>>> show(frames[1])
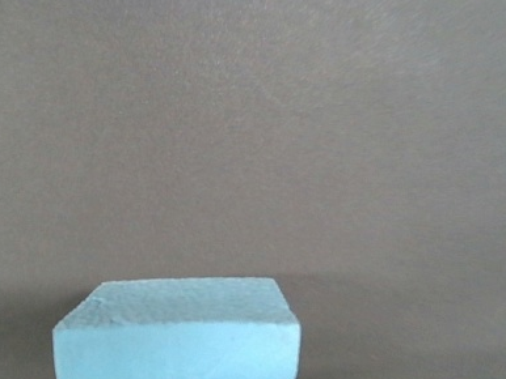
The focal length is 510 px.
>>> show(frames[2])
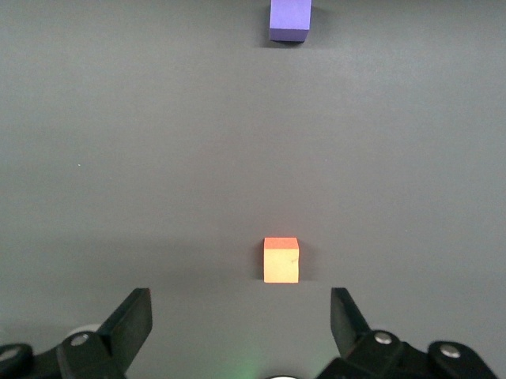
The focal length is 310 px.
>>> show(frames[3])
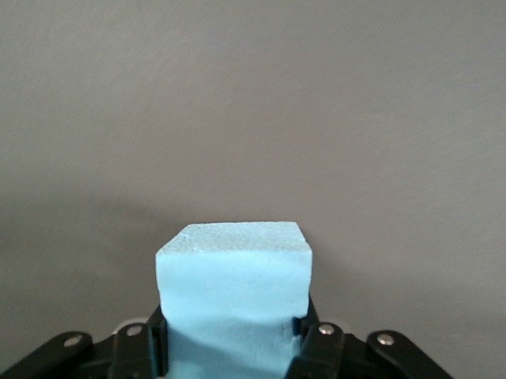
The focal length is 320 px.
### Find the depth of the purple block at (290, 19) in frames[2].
46.8 cm.

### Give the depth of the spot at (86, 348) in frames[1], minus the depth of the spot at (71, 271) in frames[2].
-50.3 cm.

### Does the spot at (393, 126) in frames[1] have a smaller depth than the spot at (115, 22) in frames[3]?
Nope.

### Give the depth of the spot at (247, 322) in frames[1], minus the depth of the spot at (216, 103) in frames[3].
-6.6 cm.

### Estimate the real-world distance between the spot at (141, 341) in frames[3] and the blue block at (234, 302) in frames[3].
3.5 cm.

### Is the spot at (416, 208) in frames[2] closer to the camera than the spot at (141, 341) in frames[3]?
Nope.

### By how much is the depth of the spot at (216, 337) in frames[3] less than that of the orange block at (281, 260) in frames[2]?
41.4 cm.

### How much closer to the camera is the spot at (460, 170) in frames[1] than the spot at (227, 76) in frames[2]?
30.7 cm.

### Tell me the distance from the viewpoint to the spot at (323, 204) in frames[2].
57.2 cm.

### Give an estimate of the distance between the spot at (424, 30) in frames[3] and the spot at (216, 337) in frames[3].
19.5 cm.

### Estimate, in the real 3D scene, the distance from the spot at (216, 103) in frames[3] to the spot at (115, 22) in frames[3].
7.4 cm.

